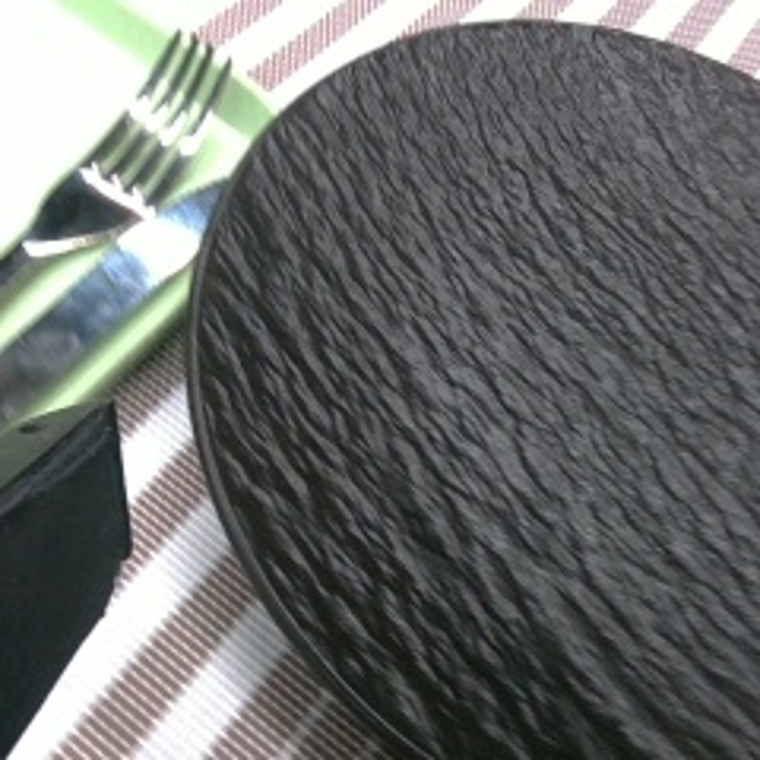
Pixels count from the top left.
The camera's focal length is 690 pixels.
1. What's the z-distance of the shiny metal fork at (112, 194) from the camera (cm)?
17.4 cm
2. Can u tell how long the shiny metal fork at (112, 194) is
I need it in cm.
6.6 cm
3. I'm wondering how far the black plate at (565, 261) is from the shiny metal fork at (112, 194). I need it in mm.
118 mm
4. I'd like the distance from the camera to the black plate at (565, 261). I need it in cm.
18.2 cm
